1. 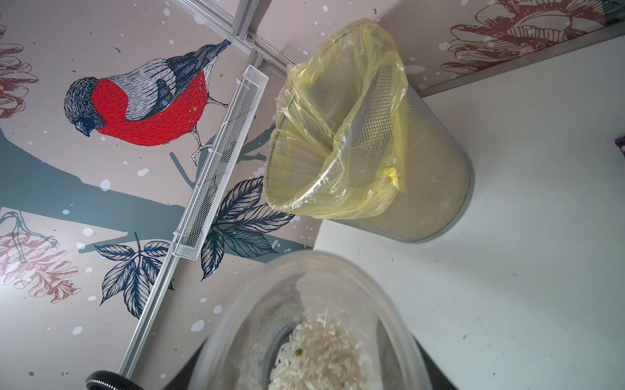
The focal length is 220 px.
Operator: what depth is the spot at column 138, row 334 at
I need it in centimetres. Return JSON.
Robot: {"value_cm": 52.8}
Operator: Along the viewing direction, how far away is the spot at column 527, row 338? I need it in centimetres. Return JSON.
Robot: {"value_cm": 26.5}
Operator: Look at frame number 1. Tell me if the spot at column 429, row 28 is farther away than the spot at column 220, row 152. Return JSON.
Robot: {"value": false}
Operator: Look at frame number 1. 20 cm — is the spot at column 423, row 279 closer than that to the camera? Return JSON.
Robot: {"value": false}
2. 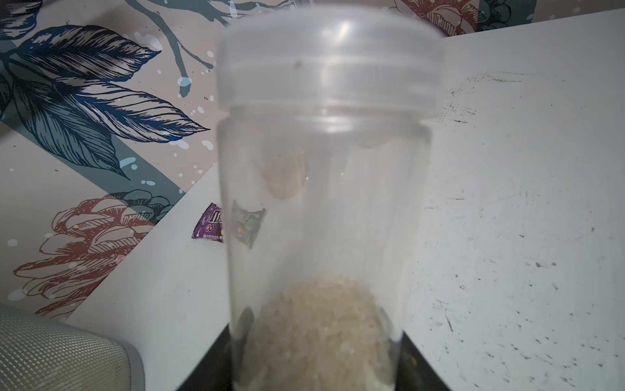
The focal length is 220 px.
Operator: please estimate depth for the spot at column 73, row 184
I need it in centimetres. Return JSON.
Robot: {"value_cm": 38.5}
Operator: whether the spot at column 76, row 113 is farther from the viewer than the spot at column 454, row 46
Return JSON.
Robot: {"value": false}
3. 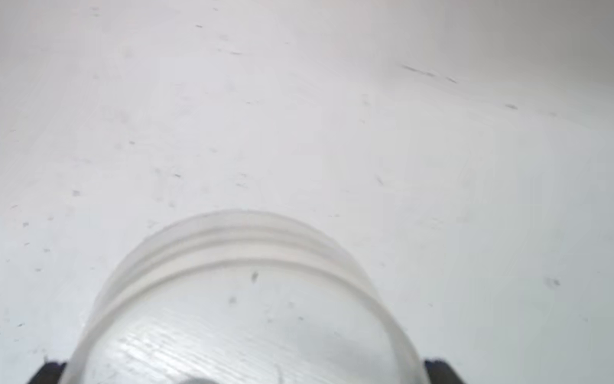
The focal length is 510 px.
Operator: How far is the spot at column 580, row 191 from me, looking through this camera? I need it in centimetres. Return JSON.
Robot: {"value_cm": 21.1}
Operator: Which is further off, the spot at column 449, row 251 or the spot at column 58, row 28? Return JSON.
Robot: {"value": "spot at column 58, row 28"}
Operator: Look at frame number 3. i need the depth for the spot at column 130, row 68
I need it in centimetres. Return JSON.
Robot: {"value_cm": 26.2}
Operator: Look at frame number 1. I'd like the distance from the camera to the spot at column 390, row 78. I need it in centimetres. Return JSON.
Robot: {"value_cm": 21.4}
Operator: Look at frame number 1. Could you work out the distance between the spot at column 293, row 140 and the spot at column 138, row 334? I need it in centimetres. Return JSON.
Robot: {"value_cm": 57.3}
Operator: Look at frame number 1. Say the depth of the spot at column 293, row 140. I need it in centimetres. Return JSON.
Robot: {"value_cm": 44.1}
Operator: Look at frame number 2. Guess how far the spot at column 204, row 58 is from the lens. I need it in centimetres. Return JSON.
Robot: {"value_cm": 49.9}
